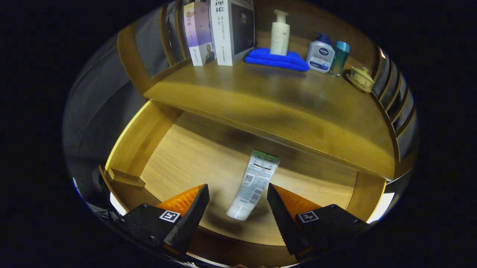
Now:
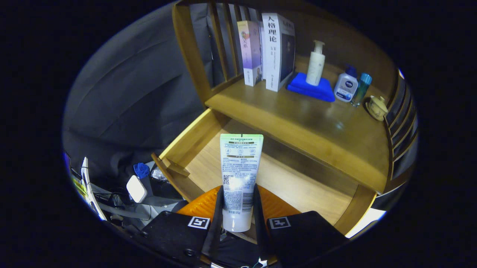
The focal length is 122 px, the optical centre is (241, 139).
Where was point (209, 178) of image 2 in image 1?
[165, 186]
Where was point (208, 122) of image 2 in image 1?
[151, 118]
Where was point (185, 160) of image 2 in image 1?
[136, 167]
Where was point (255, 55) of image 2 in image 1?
[202, 31]
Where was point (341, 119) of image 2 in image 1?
[322, 93]
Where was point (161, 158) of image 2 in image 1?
[106, 169]
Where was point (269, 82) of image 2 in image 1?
[221, 56]
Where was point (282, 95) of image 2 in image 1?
[241, 70]
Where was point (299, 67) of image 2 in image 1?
[261, 42]
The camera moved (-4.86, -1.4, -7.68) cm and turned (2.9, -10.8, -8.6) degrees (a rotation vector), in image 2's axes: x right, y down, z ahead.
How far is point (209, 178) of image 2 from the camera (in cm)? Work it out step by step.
In image 1: (165, 186)
Lens distortion: too large to triangulate
Estimated depth ~ 28.7 cm
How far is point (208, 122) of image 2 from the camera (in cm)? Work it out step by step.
In image 1: (151, 118)
Lens distortion: too large to triangulate
Estimated depth ~ 30.4 cm
